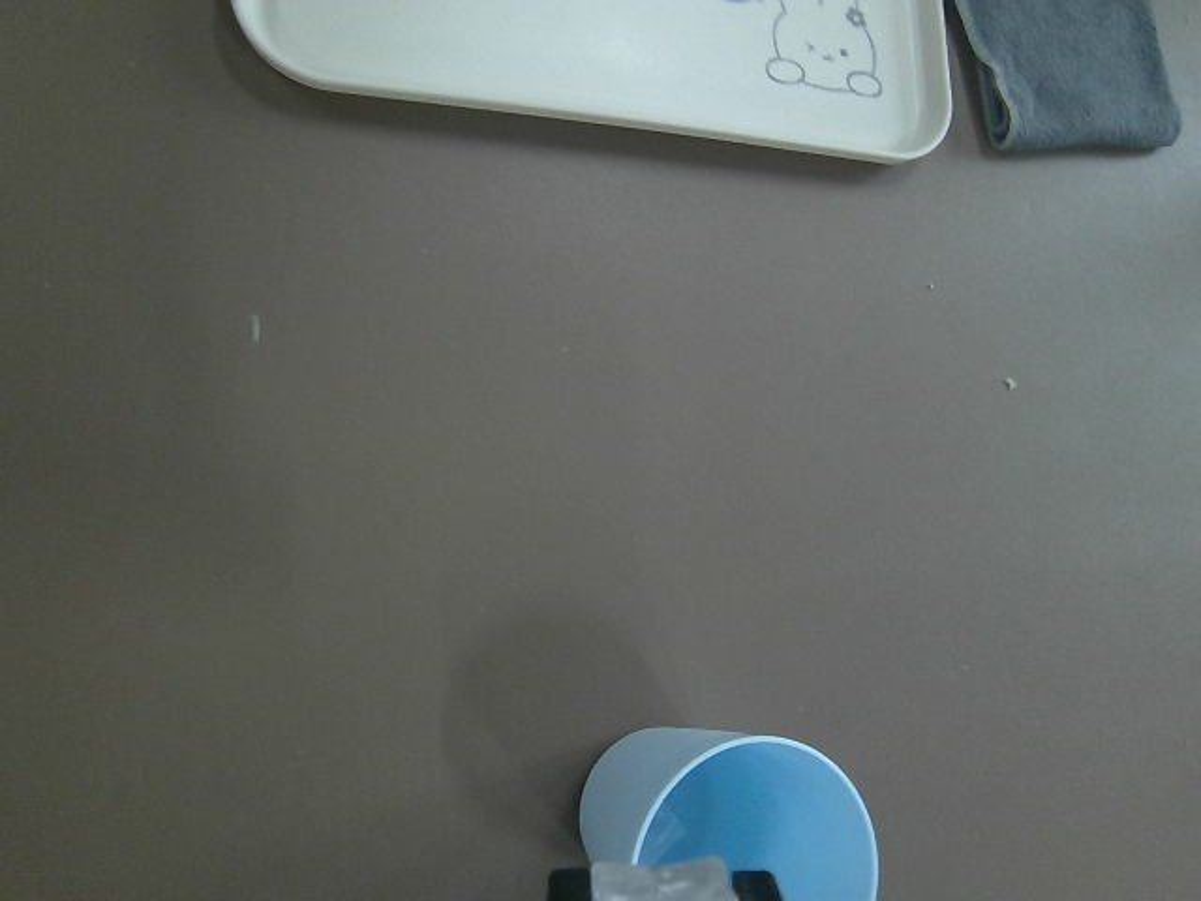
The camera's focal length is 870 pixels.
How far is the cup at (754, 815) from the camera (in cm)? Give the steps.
True size ~ 9.7 cm
Edge pixels: (580, 797), (873, 828)
Apparent size = sqrt((873 - 580)**2 + (828 - 797)**2) = 295 px
Distance from the camera = focal length * true size / apparent size = 870 * 9.7 / 295 = 28.6 cm
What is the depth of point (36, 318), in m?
0.278
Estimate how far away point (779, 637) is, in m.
0.344
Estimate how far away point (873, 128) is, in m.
0.395
